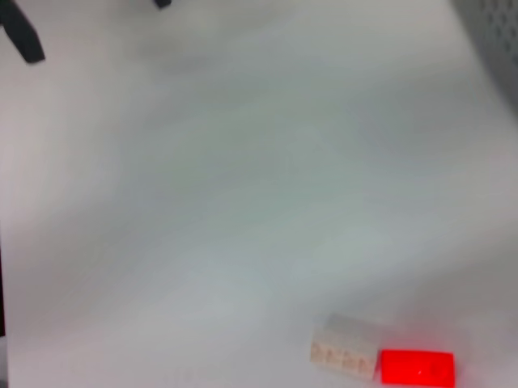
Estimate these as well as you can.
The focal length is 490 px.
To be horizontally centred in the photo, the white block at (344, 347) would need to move left.
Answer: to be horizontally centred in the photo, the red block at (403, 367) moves left.
